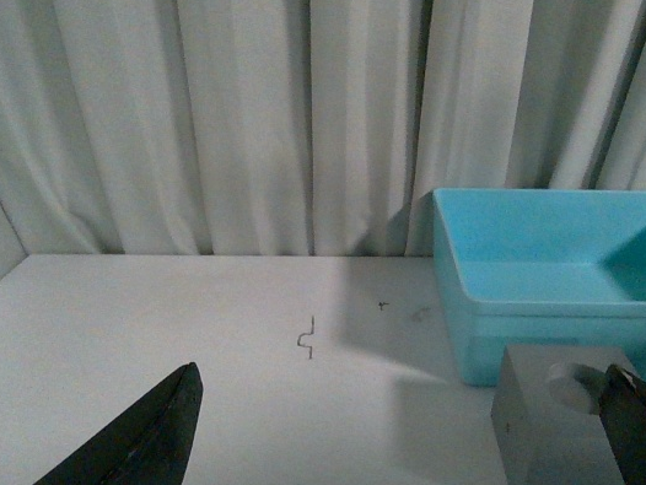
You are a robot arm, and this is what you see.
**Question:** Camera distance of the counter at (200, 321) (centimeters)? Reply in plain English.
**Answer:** The camera sees the counter at (200, 321) at a depth of 54.8 cm.

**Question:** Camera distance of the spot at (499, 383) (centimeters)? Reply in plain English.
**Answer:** The camera sees the spot at (499, 383) at a depth of 38.4 cm.

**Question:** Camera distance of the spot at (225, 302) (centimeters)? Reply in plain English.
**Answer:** The camera sees the spot at (225, 302) at a depth of 57.7 cm.

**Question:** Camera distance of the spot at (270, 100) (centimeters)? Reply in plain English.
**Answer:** The camera sees the spot at (270, 100) at a depth of 54.4 cm.

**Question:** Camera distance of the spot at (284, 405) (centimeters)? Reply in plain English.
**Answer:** The camera sees the spot at (284, 405) at a depth of 43.5 cm.

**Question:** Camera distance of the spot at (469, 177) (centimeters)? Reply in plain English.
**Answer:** The camera sees the spot at (469, 177) at a depth of 58.3 cm.

